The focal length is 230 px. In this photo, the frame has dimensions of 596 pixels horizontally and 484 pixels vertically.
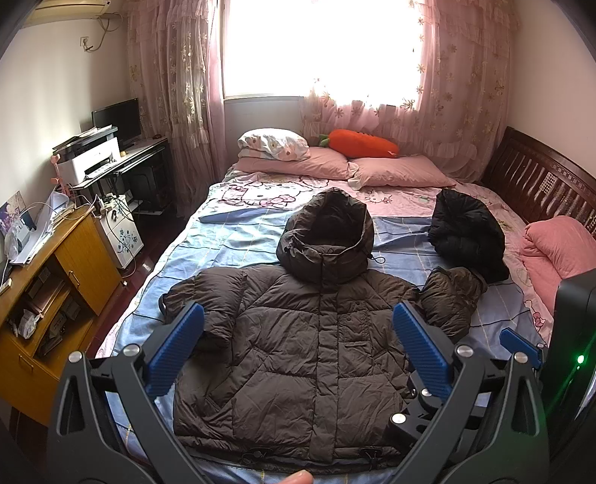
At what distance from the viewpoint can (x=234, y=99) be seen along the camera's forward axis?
1380 mm

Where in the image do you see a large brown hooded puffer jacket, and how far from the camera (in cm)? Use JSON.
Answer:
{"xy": [316, 336], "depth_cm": 50.7}

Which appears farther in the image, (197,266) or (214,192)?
(214,192)

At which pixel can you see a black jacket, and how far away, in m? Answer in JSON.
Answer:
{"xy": [467, 234], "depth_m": 0.654}

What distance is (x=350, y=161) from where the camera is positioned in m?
1.37

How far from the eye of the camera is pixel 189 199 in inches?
68.13

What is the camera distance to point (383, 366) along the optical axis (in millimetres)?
440

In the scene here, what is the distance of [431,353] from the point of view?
0.244 feet

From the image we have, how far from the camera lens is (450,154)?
1.37 metres

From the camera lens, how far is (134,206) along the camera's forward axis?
152.7 cm

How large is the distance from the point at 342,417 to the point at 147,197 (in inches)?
77.36

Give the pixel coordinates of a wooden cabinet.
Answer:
(53, 291)

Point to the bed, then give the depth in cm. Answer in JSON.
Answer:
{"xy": [230, 238], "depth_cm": 81.9}

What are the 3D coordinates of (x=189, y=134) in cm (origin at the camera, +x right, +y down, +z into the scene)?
(-76.6, -75.6, 137.5)

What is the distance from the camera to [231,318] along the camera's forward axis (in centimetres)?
45.6

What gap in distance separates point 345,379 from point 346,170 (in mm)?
1133

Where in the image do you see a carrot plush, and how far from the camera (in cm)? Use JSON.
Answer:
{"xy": [358, 142], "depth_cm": 135.8}

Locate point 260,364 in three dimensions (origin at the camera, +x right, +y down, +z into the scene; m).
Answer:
(-0.080, 0.262, 0.441)

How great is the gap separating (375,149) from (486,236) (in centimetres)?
95.4

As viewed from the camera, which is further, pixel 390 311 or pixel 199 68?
pixel 199 68

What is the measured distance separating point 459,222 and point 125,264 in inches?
73.91

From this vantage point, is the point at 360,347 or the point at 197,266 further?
the point at 197,266
